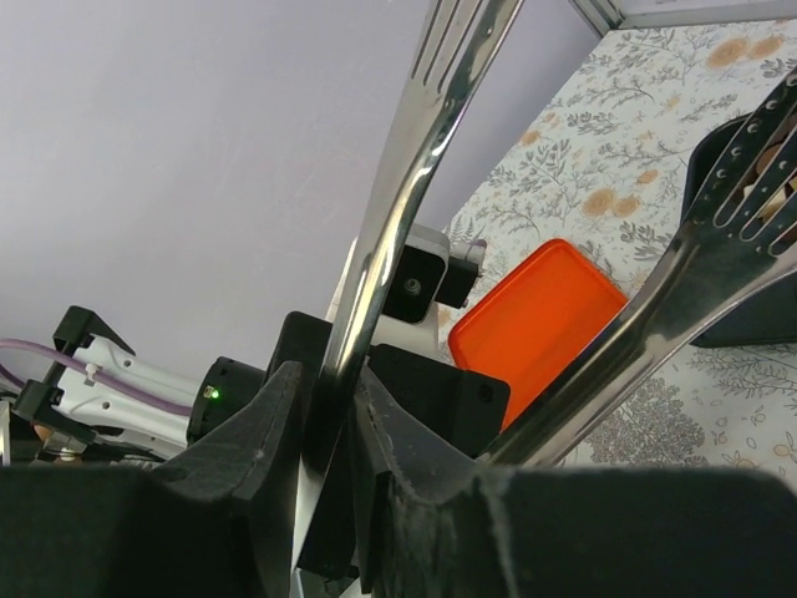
**How close are the fingertips to the black tray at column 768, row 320, distance-wise? No need to be exact.**
43 cm

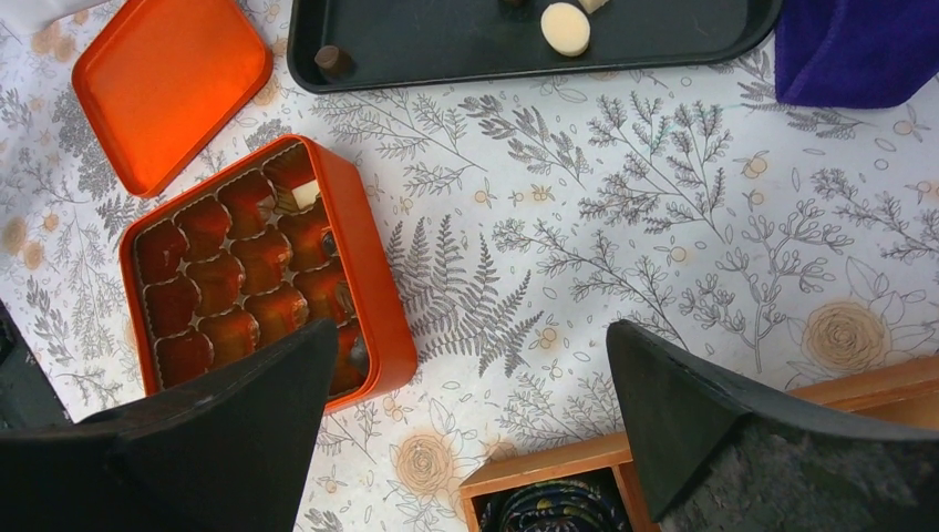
**How close are the fingertips to the orange box at column 377, row 321, distance-wise? No need to be exact.**
17 cm

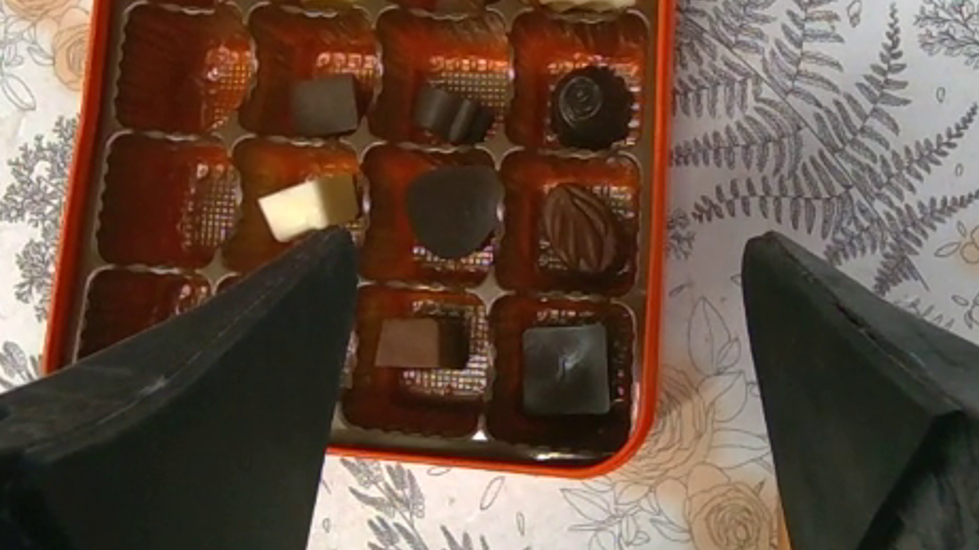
**How close are the fingertips to the cream-white rectangular chocolate at column 315, row 204, distance-wise? No need to be exact.**
17 cm

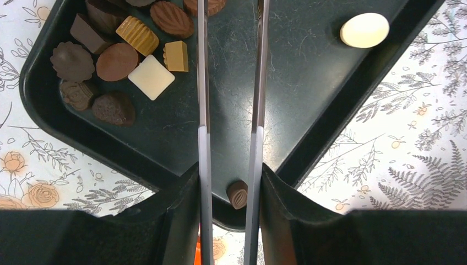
**How close are the fingertips to the ribbed brown chocolate at column 169, row 16, distance-wise? No need to be exact.**
12 cm

